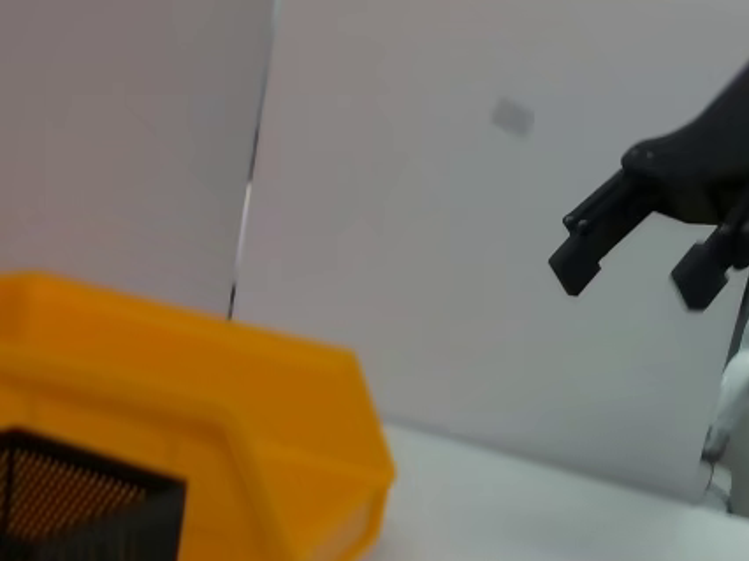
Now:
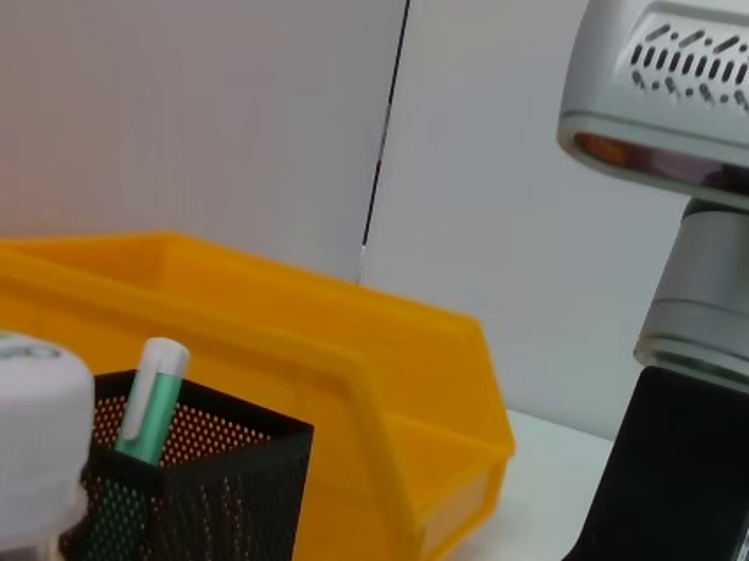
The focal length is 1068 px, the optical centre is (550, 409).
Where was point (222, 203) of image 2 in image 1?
[87, 236]
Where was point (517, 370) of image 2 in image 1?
[399, 387]
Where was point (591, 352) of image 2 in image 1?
[471, 368]
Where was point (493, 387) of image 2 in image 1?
[370, 418]
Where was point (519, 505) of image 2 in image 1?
[403, 527]
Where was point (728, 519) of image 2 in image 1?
moved
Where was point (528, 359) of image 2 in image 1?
[409, 376]
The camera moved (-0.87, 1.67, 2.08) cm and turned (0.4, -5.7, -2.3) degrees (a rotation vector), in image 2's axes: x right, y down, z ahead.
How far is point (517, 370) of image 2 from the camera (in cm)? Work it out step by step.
In image 1: (399, 387)
Lens distortion: small
Without the rotation = (399, 387) rotated by (-0.4, 5.7, 2.3) degrees = (507, 391)
Shift in y = 391 - 370 = 21 px
Pixels from centre = 391 - 409 = -18 px
Depth = (focal length * move down - pixels from centre * move ahead) / shift = (1068 * 1.67 - (-18) * 2.08) / 21 = (1783.56 - (-37.44)) / 21 = 1821 / 21 = 86.7 cm
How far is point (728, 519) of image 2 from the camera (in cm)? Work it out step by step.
In image 1: it moved, so can't triangulate
Depth by eye: about 24.4 cm
